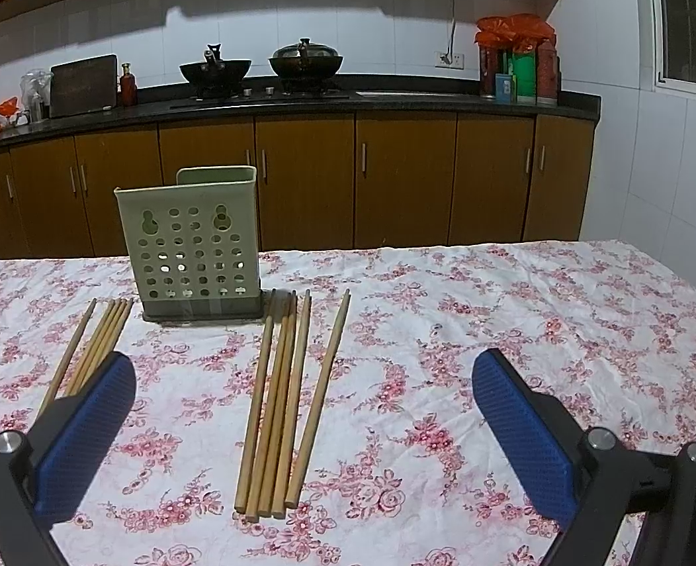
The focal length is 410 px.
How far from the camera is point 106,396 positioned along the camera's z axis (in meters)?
0.09

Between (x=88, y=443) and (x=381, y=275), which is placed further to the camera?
(x=381, y=275)

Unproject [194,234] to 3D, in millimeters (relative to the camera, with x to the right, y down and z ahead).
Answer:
(-142, -44, 356)

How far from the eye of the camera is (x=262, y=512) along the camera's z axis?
0.22m

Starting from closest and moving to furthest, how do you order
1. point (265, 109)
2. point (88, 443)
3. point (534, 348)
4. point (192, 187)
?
point (88, 443) < point (192, 187) < point (534, 348) < point (265, 109)

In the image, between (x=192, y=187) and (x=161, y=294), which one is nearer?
(x=192, y=187)

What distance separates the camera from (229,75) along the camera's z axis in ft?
4.83

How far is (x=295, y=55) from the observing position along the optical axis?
1464 mm

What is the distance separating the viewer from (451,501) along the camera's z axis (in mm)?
228

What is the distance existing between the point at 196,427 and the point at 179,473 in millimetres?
44

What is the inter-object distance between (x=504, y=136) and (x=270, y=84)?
3.807 ft

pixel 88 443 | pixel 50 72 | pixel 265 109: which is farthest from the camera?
pixel 50 72

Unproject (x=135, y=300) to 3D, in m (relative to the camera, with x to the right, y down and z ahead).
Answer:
(-0.242, 0.025, 0.422)

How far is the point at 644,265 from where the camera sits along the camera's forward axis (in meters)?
0.55

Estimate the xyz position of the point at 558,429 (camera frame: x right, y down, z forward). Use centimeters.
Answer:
(5.0, 3.5, 8.2)

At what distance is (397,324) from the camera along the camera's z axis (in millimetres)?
413

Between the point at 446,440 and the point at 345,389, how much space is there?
3.66 inches

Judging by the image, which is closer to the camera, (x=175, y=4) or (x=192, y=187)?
(x=192, y=187)

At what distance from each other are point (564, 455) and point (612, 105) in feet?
6.47

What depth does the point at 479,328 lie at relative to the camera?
40.7 centimetres

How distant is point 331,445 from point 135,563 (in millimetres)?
155

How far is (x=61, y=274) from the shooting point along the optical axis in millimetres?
462

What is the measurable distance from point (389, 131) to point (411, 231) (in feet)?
1.43
